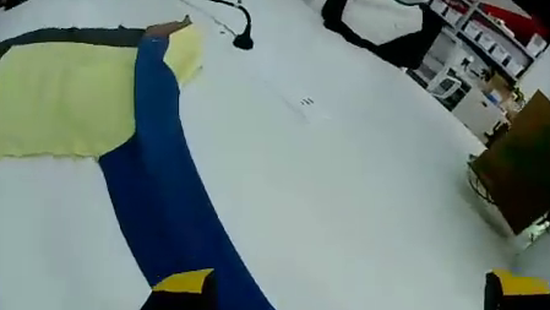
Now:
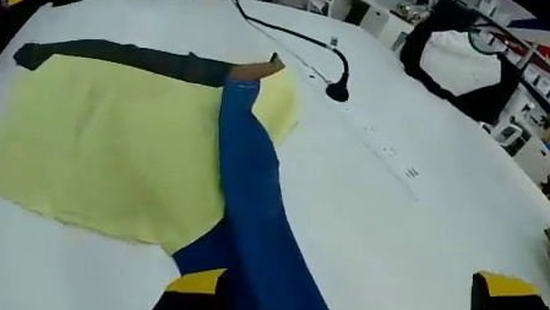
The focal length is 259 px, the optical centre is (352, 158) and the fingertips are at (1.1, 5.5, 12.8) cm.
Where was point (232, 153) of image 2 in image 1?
[143, 90]
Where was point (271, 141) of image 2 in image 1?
[176, 79]
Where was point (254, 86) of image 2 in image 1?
[163, 40]
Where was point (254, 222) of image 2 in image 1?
[157, 138]
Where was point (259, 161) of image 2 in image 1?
[164, 92]
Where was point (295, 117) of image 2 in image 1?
[199, 62]
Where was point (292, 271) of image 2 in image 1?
[186, 179]
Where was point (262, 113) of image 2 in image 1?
[172, 62]
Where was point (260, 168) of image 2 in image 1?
[164, 97]
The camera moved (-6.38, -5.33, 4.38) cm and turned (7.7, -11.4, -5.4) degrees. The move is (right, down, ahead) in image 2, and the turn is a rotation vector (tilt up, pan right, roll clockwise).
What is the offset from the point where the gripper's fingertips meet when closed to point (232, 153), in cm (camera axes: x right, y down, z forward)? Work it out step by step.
In image 1: (143, 90)
Lens distortion: too large to triangulate
Depth by eye ≈ 19.2 cm
Right of the camera ≈ -9.6 cm
Down from the camera ≈ -0.4 cm
From the fingertips = (right, down, depth) - fingertips = (-9.6, -0.4, 19.2) - (1.1, 5.5, 12.8) = (-10.7, -5.9, 6.4) cm
Would the fingertips close on that exact spot? no
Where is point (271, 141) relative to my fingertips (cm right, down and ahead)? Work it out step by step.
In image 1: (176, 79)
Lens distortion: too large to triangulate
Depth by eye ≈ 23.3 cm
Right of the camera ≈ -7.6 cm
Down from the camera ≈ -1.6 cm
From the fingertips = (right, down, depth) - fingertips = (-7.6, -1.6, 23.3) - (1.1, 5.5, 12.8) = (-8.7, -7.1, 10.5) cm
Would the fingertips close on that exact spot? no
